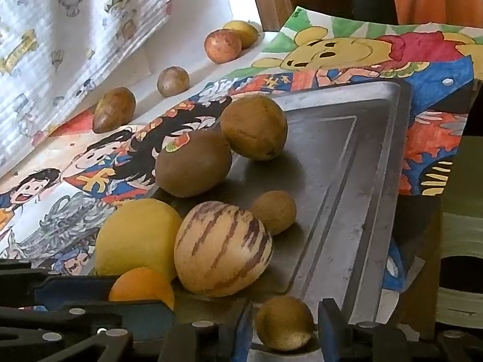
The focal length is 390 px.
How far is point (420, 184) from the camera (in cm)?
24.8
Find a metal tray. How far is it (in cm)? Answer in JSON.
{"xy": [340, 166], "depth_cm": 28.5}
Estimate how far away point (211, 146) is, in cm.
28.9
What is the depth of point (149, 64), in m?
0.593
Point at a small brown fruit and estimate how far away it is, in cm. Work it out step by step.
Location: (285, 325)
Edge pixels: (277, 297), (291, 351)
Apparent span = sqrt((291 - 277)**2 + (351 - 297)**2) = 56 px
Actual span ~ 2.4 cm
Distance = focal length * actual span / apparent span = 390 * 2.4 / 56 = 16.7 cm
